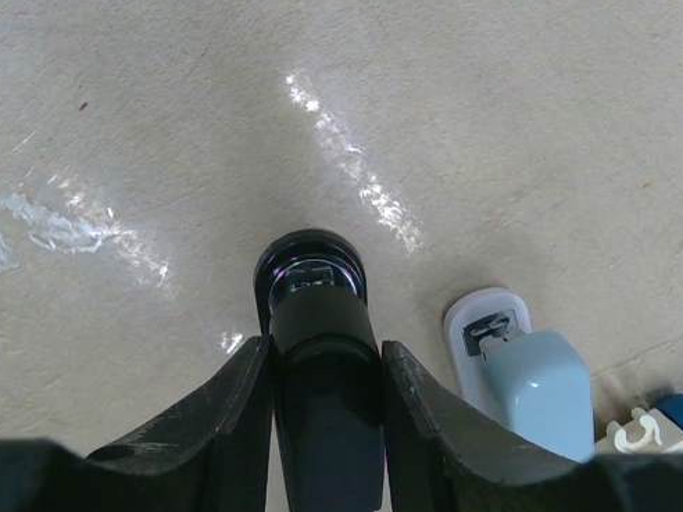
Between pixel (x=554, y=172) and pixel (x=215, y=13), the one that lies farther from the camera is pixel (x=554, y=172).
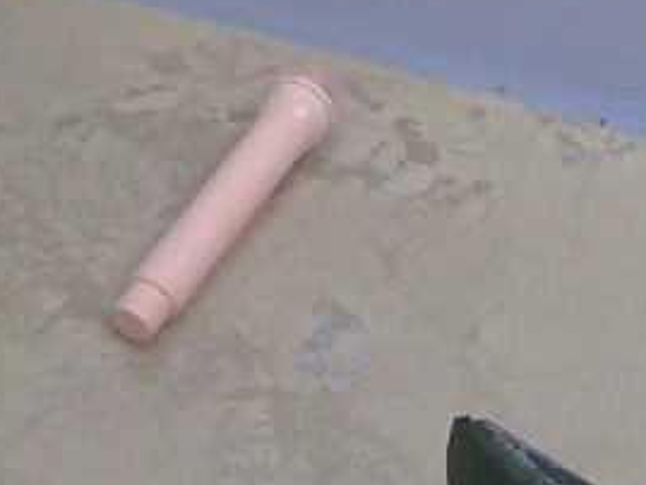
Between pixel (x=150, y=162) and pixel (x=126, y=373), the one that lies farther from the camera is pixel (x=150, y=162).
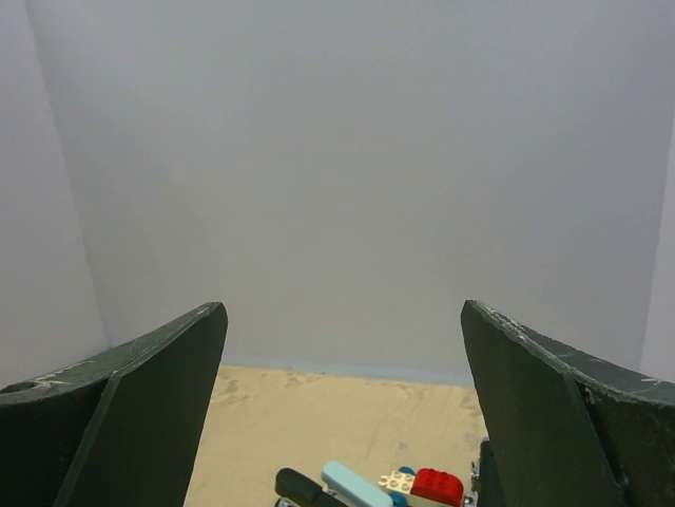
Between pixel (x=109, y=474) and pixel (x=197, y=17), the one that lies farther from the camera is pixel (x=197, y=17).
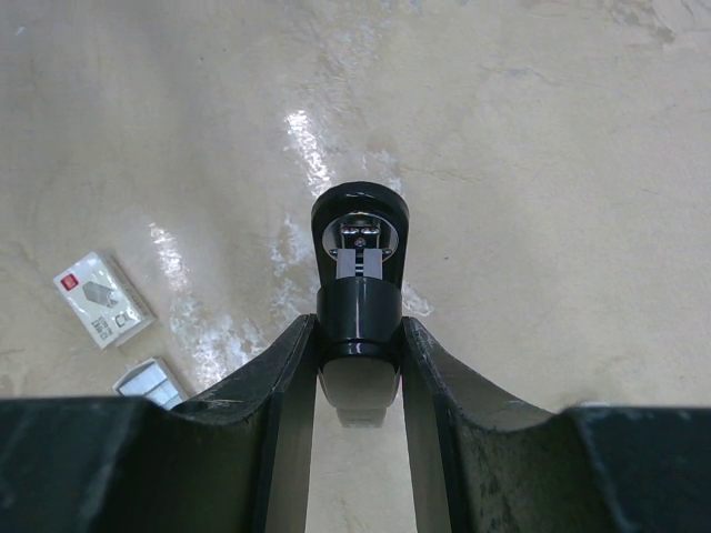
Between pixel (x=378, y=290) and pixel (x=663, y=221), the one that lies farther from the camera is pixel (x=663, y=221).
